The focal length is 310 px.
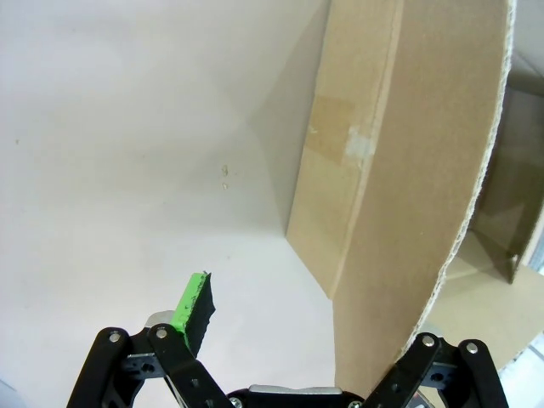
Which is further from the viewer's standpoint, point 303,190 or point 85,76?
point 303,190

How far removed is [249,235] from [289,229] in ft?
0.134

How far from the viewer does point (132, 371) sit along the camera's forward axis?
8.7cm

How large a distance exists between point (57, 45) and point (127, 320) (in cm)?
28.2

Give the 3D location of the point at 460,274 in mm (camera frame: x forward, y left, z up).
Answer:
(302, -213, -74)

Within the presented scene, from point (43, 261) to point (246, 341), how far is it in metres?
0.261

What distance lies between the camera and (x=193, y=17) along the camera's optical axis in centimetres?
20.7

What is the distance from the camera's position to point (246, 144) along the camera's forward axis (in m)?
0.269

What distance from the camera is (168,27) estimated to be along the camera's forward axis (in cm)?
20.5

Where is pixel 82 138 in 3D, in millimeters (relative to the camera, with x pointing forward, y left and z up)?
(216, 156, 57)

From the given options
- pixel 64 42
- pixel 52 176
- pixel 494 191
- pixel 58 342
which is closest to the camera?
pixel 64 42

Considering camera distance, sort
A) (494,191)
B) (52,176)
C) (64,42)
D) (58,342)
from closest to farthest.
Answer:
(64,42)
(52,176)
(58,342)
(494,191)

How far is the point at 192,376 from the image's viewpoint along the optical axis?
7.3 cm

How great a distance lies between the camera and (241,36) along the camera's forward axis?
0.227 m

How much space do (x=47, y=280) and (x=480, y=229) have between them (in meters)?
0.578

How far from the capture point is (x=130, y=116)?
0.737 feet

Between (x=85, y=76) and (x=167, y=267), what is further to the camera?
(x=167, y=267)

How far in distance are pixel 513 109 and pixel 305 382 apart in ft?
1.793

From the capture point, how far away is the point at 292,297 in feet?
1.198

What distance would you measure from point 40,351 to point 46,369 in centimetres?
3.8

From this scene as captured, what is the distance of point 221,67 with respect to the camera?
0.765ft

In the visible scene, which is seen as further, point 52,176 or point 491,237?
point 491,237

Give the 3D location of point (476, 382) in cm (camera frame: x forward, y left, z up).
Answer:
(6.7, -6.0, -5.1)
